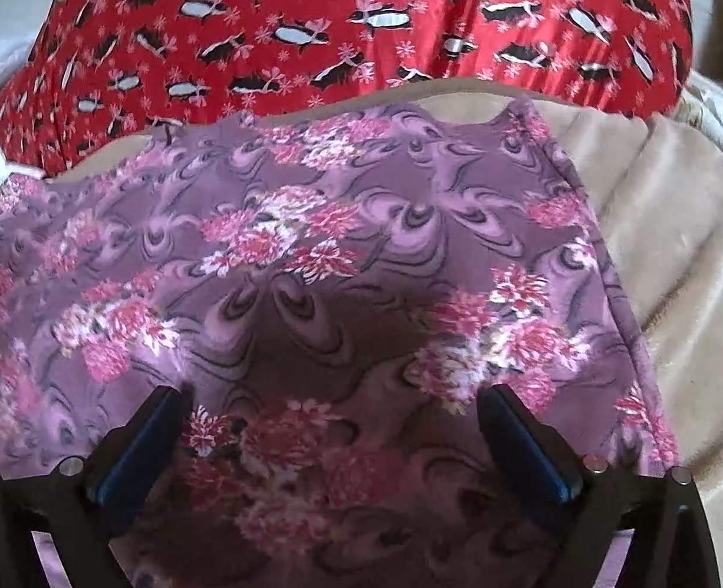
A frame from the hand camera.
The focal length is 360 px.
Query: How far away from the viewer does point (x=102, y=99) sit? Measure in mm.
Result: Approximately 309mm
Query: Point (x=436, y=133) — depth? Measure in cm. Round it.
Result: Approximately 17cm
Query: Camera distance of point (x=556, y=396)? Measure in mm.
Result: Approximately 99mm
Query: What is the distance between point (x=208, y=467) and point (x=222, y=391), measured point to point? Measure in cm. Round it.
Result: Approximately 3cm
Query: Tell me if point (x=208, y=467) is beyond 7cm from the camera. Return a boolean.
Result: True
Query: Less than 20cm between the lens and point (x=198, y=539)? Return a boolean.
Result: True
